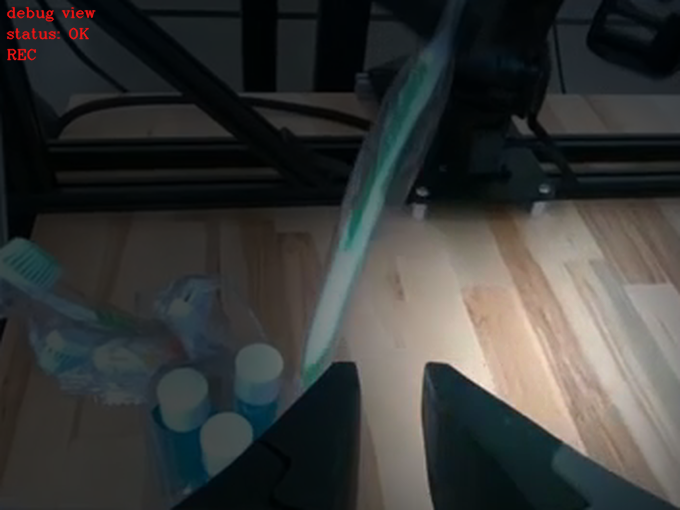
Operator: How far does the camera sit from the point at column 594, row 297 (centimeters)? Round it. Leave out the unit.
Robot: 48
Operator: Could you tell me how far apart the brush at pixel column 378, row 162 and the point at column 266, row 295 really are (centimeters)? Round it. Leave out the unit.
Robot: 29
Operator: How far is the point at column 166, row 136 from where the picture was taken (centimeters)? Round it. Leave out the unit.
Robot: 57
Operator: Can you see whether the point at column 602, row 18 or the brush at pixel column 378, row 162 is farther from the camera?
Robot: point at column 602, row 18
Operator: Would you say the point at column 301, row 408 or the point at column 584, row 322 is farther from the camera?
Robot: point at column 584, row 322
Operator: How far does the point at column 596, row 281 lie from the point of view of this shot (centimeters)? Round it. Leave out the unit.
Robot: 49
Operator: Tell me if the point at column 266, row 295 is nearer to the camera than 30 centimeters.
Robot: No
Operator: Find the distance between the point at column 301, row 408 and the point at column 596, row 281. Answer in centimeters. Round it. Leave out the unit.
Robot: 46
